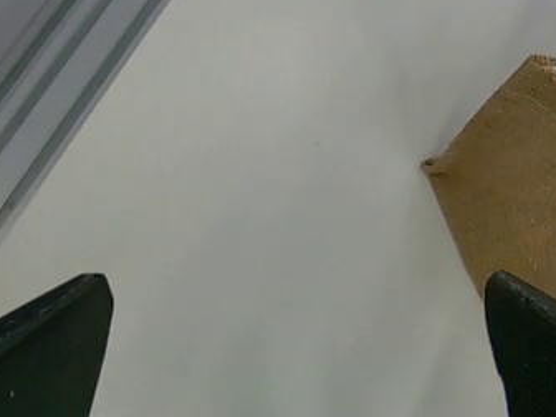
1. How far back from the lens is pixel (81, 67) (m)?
Roughly 0.425 m from the viewpoint.
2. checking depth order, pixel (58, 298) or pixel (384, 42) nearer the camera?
I'd say pixel (58, 298).
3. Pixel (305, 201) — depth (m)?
Depth: 0.399 m.
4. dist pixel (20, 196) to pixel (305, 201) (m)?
Approximately 0.175 m.
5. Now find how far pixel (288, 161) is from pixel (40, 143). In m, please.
Roughly 0.157 m in a straight line.
